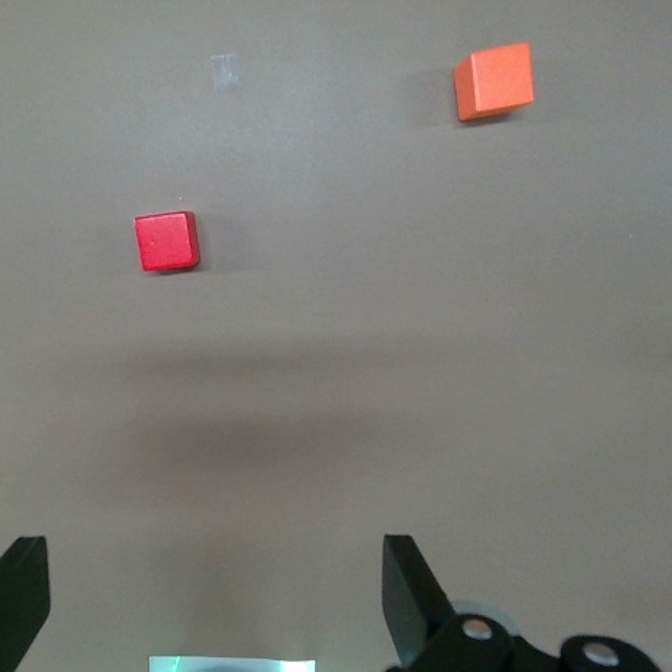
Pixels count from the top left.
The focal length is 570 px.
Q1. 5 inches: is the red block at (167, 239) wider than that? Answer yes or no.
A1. no

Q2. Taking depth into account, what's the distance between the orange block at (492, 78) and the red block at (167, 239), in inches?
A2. 12.4

